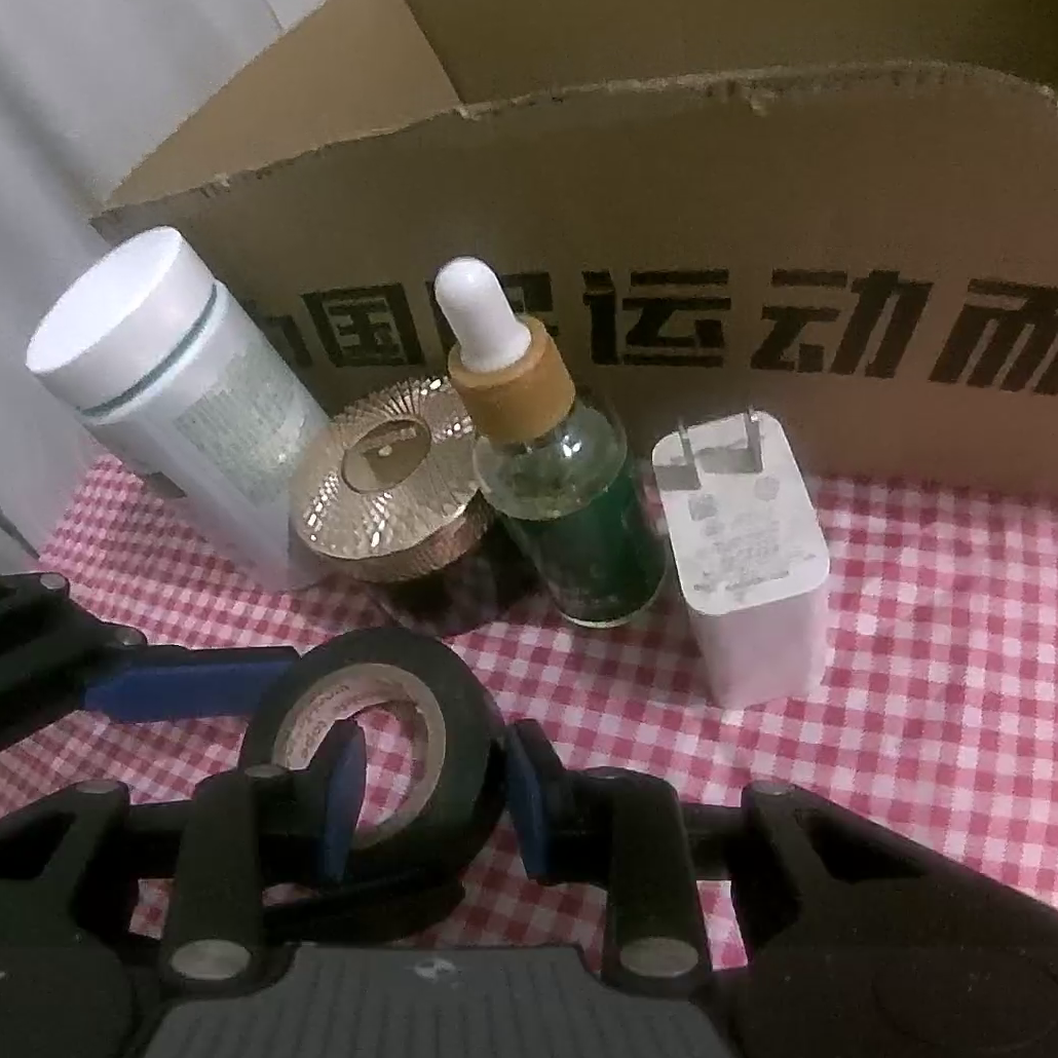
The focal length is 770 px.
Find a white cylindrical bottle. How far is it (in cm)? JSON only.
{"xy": [147, 343], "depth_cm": 16.1}
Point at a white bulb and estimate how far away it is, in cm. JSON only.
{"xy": [490, 334], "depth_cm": 12.6}
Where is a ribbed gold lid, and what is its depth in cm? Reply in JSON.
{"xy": [387, 505], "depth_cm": 17.9}
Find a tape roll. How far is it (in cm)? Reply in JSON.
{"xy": [450, 806], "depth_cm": 13.7}
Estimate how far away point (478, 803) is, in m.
0.14
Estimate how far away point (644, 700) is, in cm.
17.1
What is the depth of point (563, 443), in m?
0.14
